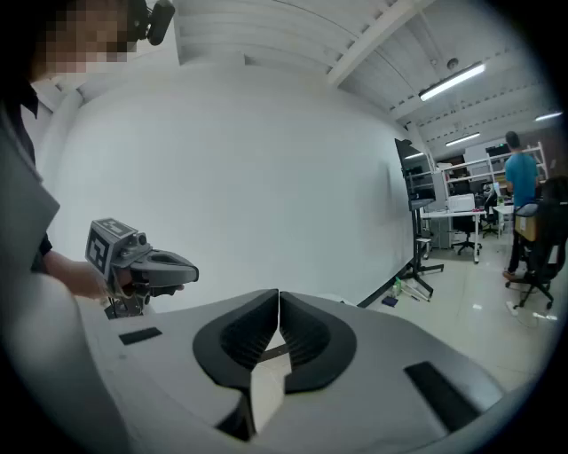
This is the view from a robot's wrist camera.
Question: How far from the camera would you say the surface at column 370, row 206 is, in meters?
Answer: about 1.209 m

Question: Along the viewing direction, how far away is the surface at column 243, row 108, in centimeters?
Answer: about 78.1 cm

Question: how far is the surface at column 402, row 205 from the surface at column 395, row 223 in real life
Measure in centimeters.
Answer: about 37.4 cm

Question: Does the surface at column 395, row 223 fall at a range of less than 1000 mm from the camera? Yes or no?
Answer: no

